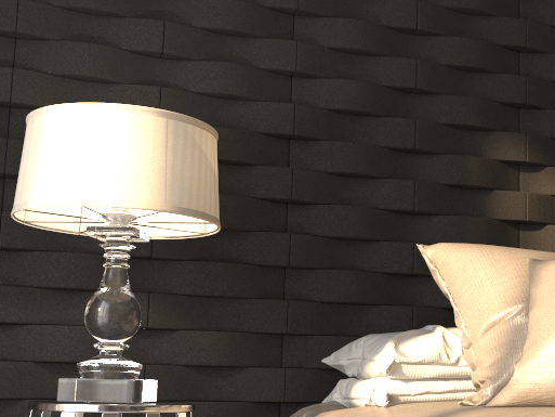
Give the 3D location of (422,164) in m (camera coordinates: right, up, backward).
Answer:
(0.47, 0.14, -3.04)

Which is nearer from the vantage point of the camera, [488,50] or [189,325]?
[189,325]

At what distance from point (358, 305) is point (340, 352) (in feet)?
0.69

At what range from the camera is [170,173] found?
210 centimetres

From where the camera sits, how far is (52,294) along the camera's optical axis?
2686 mm

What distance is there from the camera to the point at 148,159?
6.82ft

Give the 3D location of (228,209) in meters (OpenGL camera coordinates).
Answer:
(-0.14, 0.00, -2.81)

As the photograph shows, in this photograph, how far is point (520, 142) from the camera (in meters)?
3.11

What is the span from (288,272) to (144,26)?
830 mm

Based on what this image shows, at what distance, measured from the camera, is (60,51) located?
2783 mm

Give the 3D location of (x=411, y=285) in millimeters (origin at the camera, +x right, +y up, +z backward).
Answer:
(422, -242, -2970)

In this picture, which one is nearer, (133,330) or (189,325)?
(133,330)

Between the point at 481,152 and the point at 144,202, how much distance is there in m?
1.42

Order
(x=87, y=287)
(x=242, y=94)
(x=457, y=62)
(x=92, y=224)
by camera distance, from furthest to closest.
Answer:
(x=457, y=62) > (x=242, y=94) > (x=87, y=287) > (x=92, y=224)

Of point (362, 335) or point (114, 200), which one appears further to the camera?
point (362, 335)

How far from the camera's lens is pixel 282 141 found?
2.94 meters

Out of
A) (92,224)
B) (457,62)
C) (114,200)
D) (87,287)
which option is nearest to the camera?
(114,200)

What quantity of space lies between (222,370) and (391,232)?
0.68 m

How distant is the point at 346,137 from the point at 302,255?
1.35 feet

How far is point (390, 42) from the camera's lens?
3.07 metres

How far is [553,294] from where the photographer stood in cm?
209

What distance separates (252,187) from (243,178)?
39mm

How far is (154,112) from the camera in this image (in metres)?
2.11
